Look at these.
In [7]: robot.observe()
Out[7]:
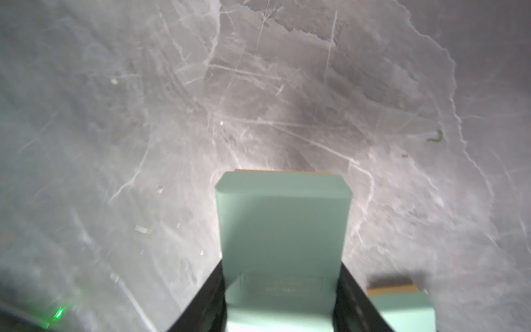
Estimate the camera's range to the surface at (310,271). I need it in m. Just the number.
0.08
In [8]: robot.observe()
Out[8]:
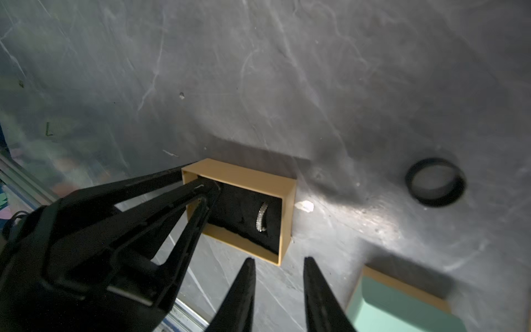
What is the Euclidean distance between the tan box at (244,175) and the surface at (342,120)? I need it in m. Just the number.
0.07
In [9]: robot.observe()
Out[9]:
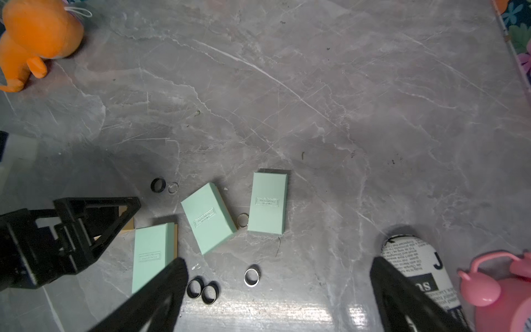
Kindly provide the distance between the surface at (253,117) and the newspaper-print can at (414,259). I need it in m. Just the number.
0.28
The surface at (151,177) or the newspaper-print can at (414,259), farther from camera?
surface at (151,177)
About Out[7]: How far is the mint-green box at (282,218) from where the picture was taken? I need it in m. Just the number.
0.07
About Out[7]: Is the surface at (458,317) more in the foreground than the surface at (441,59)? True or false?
false
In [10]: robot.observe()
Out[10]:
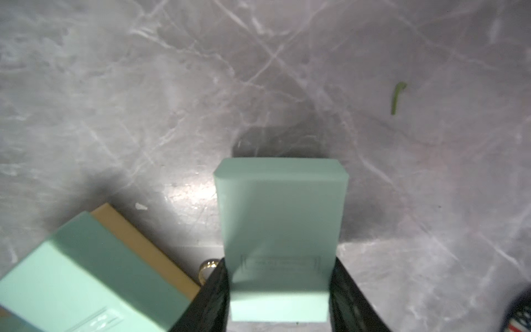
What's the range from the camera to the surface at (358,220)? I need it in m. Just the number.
0.10
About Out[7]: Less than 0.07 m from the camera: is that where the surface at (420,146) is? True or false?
false
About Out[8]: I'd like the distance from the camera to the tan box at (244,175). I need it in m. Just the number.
0.13
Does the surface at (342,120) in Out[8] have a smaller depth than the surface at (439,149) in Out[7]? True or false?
true
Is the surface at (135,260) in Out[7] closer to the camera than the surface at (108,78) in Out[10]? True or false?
false
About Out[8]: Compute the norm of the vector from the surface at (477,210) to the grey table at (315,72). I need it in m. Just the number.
0.10
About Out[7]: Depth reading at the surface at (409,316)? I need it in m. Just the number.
0.16
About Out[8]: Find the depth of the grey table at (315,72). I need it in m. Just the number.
0.10
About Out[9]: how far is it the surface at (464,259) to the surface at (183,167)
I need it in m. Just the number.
0.41
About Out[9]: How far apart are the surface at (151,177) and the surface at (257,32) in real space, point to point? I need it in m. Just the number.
0.32
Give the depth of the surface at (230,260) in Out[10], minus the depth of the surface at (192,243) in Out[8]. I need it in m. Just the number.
-0.04
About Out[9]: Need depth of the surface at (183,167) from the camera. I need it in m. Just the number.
0.32
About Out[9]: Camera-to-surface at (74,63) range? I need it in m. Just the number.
0.44
